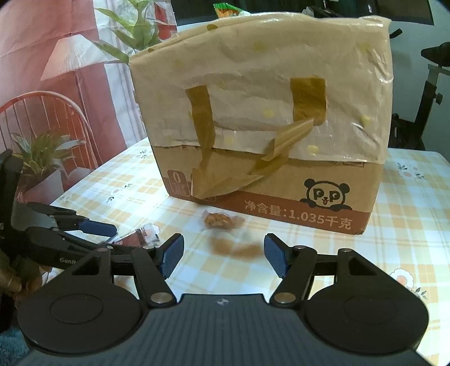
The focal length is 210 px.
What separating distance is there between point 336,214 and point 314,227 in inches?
1.36

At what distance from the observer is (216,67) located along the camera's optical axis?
170 mm

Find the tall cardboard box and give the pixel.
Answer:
[267, 174]

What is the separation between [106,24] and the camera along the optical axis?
1.474 ft

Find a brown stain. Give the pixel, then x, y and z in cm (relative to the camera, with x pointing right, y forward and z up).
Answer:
[234,249], at (1.3, 21.8, -6.8)

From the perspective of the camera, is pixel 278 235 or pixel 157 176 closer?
pixel 278 235

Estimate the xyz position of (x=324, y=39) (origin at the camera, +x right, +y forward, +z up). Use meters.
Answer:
(0.074, 0.111, 0.105)

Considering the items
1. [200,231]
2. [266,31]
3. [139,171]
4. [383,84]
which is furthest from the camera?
[139,171]

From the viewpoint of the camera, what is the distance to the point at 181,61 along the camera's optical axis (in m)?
0.18

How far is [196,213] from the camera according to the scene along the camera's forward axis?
28.3cm

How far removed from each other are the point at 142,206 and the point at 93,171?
0.38 metres

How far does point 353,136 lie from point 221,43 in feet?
0.44

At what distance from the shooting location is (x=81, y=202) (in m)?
0.37

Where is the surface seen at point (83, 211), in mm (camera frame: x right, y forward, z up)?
(-266, 338, -51)

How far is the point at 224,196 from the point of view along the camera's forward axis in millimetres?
261

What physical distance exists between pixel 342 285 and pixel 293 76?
0.15 meters

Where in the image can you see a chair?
(42, 119)

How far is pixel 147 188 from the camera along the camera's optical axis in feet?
1.20

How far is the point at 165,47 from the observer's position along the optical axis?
18.3 centimetres

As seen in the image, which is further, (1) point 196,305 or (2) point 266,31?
(2) point 266,31
